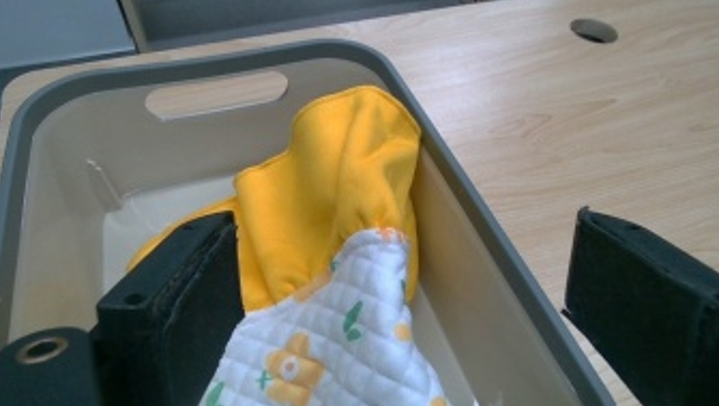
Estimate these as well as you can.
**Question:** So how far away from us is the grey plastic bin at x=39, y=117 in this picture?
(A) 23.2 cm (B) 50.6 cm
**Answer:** (A) 23.2 cm

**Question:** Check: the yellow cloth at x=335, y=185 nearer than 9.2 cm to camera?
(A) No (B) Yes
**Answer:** (A) No

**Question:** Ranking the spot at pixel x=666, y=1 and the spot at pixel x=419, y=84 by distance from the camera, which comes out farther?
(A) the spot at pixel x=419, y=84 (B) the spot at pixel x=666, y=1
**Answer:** (B) the spot at pixel x=666, y=1

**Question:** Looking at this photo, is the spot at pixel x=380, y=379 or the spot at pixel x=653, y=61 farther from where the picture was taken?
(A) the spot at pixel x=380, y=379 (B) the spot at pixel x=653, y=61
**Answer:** (B) the spot at pixel x=653, y=61

